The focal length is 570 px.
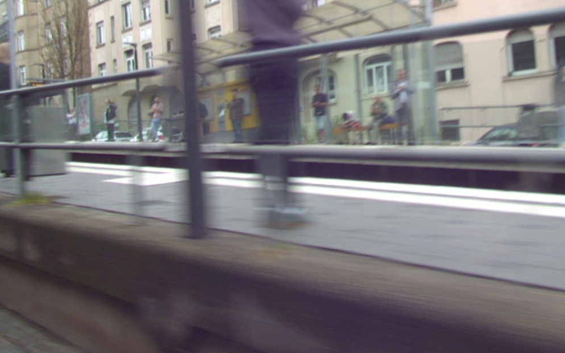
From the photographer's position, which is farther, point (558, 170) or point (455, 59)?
point (558, 170)

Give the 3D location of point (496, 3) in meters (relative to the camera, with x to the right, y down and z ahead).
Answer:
(0.69, -0.54, 1.76)

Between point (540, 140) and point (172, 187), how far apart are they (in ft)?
12.3

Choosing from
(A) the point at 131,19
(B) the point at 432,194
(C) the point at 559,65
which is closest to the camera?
(B) the point at 432,194

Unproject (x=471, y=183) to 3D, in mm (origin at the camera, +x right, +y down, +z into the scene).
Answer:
(3879, 142, 11505)

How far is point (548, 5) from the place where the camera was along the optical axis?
1.64 m

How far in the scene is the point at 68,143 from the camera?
398 cm

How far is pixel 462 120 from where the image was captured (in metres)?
1.88

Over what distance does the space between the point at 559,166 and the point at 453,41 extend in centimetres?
878

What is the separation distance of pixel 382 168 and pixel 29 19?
5263 cm

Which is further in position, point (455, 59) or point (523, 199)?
point (523, 199)

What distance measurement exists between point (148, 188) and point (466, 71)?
3.73 m

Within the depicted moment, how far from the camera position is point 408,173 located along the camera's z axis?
12596 millimetres

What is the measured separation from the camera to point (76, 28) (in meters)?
42.9

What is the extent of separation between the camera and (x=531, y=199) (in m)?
3.48

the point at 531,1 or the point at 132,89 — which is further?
the point at 132,89

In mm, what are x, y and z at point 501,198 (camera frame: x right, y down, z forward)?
(1387, 137, 3552)

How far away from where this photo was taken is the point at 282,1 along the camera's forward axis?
302 cm

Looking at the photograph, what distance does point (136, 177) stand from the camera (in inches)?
244

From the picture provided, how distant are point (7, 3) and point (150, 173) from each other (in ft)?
8.70

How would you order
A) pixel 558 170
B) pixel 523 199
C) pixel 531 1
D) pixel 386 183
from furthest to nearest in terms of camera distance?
pixel 386 183 → pixel 558 170 → pixel 523 199 → pixel 531 1

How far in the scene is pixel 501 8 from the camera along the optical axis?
1734 mm

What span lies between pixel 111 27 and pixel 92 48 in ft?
10.8
